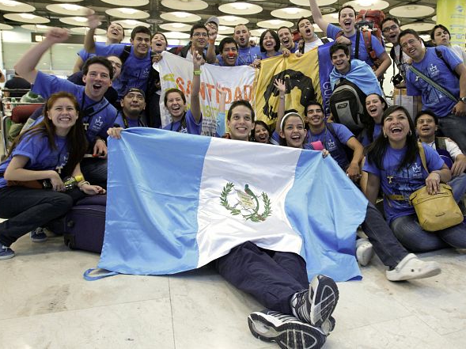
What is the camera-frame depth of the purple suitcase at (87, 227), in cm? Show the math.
Opposite edges: (86, 196), (86, 252)
Real size parallel to the image plane ≈ 37.3 cm
Size in the image = 252 - 196 = 56 px
Focal length ≈ 390 px
Distance = focal length · real size / size in the image = 390 · 37.3 / 56 = 259.8 cm
